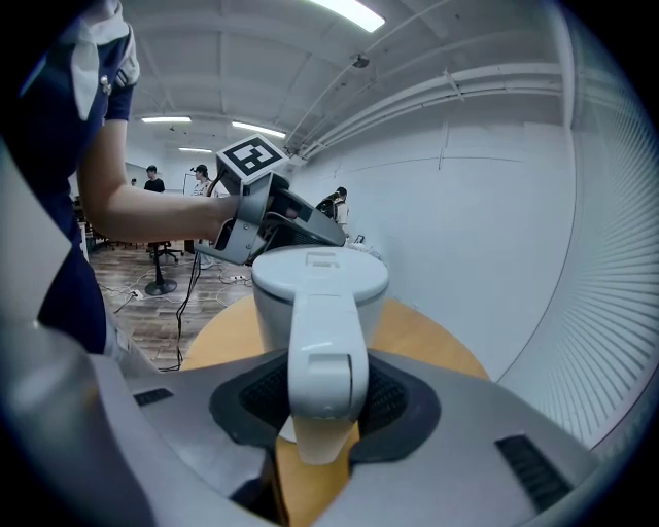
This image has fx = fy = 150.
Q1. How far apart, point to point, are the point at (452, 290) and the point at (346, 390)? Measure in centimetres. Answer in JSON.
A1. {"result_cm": 155.8}

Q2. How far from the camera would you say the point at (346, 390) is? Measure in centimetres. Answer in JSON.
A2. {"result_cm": 6.4}

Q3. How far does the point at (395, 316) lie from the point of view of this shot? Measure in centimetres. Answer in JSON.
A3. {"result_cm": 69.3}

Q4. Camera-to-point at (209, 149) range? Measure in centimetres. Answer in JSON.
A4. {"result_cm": 279.1}

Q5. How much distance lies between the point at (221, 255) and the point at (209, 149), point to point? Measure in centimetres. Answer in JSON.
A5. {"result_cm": 489.6}

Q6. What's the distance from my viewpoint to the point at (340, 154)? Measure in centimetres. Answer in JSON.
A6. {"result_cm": 267.3}

